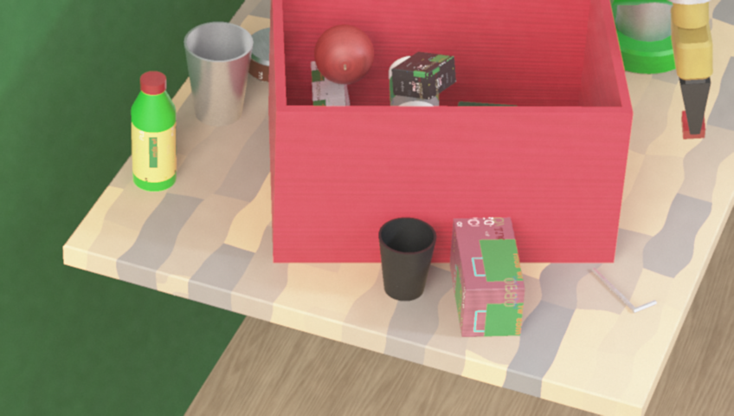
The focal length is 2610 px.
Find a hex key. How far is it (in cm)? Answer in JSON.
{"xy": [621, 295], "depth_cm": 301.3}
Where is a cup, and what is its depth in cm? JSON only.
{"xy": [218, 71], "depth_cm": 317.4}
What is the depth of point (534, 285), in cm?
302.9
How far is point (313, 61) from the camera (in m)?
3.18
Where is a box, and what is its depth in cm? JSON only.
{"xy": [486, 277], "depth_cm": 292.6}
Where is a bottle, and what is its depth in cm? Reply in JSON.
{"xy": [153, 135], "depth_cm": 308.2}
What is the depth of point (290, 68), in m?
3.22
